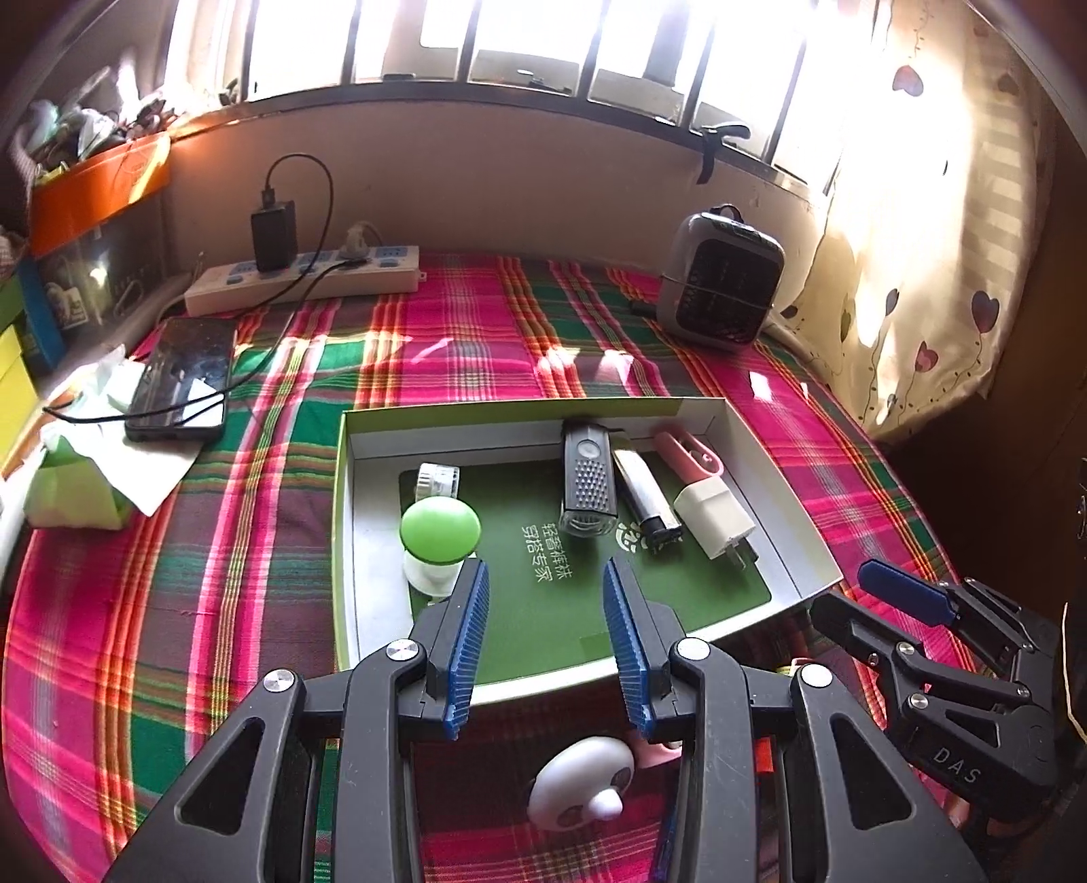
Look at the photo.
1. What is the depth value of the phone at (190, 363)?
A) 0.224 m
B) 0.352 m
A
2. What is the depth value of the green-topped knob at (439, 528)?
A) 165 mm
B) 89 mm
A
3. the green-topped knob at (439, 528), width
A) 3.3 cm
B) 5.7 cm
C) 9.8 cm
A
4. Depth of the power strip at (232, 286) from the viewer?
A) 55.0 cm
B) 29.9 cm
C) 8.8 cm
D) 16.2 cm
B
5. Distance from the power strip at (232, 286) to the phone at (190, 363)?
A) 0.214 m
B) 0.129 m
B
